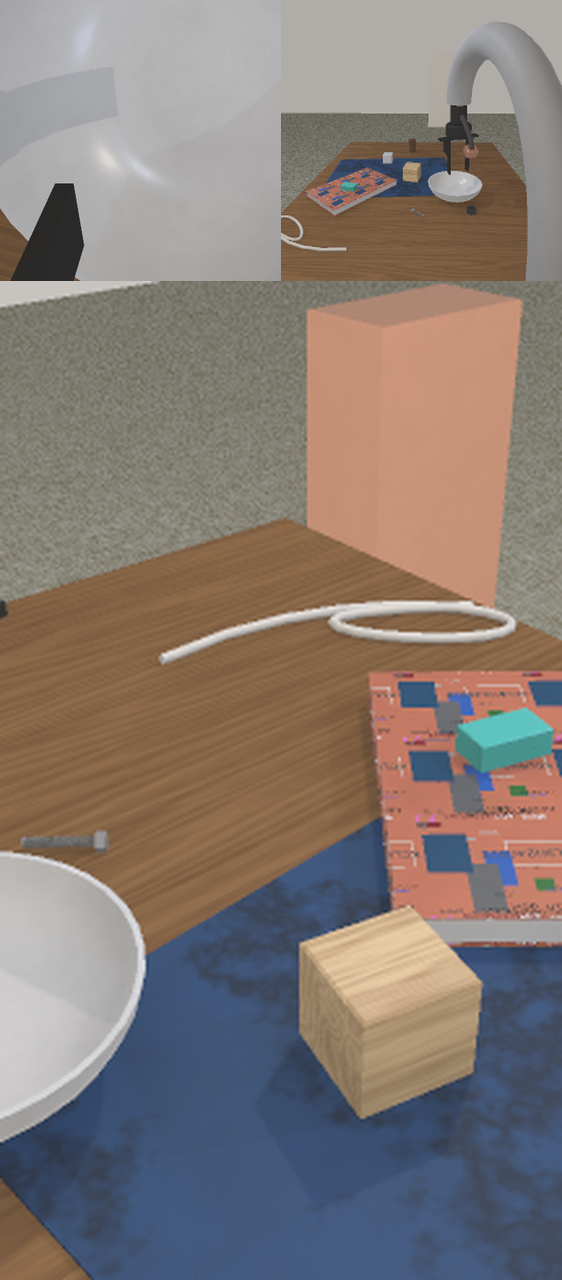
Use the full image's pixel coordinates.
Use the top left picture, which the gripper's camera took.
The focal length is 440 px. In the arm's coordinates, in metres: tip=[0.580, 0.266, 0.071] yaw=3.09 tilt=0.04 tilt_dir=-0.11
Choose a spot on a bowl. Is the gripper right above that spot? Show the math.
Bowl: pixel (209, 127)
Going straight down, the gripper lands at: (199, 93)
Gap right in the picture ≈ 0.004 m
Gap up in the picture ≈ -0.016 m
Picture right, in the arm's axes = (cos(yaw), sin(yaw)) = (cos(3.09), sin(3.09)) = (-0.999, 0.052)
Picture up, in the arm's axes = (-sin(yaw), cos(yaw)) = (-0.052, -0.999)
Move = gap right · picture right + gap up · picture up = 0.004 · (-0.999, 0.052) + (-0.016) · (-0.052, -0.999) = (-0.003, 0.016) m
Goal = tip + move = (0.580, 0.266) + (-0.003, 0.016) = (0.577, 0.282) m
Length of the move = √((-0.003)² + 0.016²) = 0.016 m
Lined up (within 0.02 m)? 0.016 < 0.02, so yes
